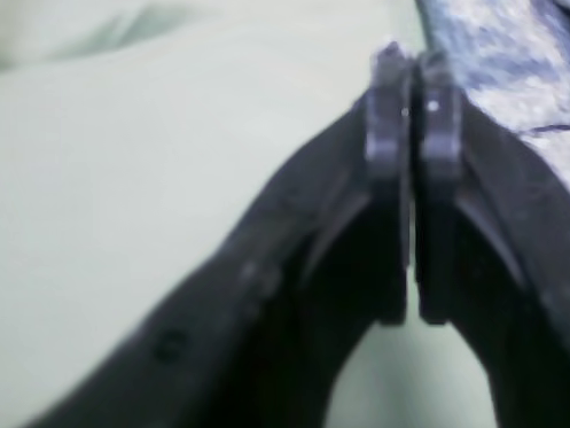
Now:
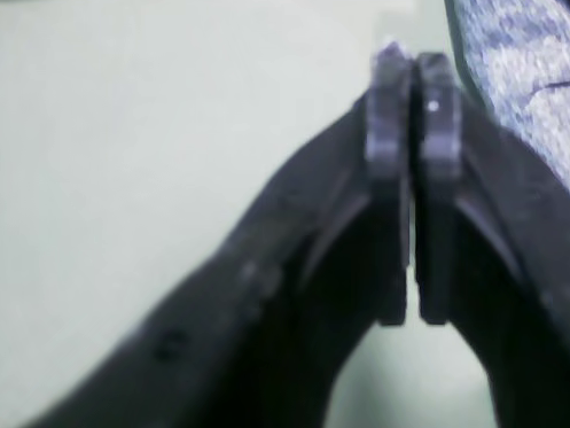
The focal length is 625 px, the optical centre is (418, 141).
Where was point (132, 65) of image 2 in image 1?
[98, 136]
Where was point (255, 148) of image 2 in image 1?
[229, 213]
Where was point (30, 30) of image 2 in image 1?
out of view
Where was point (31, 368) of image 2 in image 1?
out of view
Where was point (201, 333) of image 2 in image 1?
on the gripper
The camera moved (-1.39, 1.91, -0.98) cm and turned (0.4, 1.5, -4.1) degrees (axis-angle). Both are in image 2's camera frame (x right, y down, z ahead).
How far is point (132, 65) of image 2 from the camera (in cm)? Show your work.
Match in image 1: (98, 136)
Lens distortion: small
Without the rotation = (98, 136) rotated by (-0.4, -1.5, 4.1) degrees = (78, 117)
Disparity in x = 78 − 132 = -54 px
Pixels from centre = 78 − 418 = -340 px
Depth = (focal length × move right − pixels from centre × move ahead) ÷ disparity = (625 × (-1.39) − (-340) × (-0.98)) ÷ (-54) = (-868.75 − 333.2) ÷ (-54) = -1201.95 ÷ (-54) = 22.3 cm
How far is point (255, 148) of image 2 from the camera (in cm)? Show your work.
Match in image 1: (229, 213)
Lens distortion: small
Without the rotation = (229, 213) rotated by (-0.4, -1.5, 4.1) degrees = (206, 204)
Disparity in y = 204 − 148 = 56 px
Pixels from centre = 204 − 141 = 63 px
Depth = (focal length × move down − pixels from centre × move ahead) ÷ disparity = (625 × 1.91 − 63 × (-0.98)) ÷ 56 = (1193.75 − (-61.74)) ÷ 56 = 1255.49 ÷ 56 = 22.4 cm
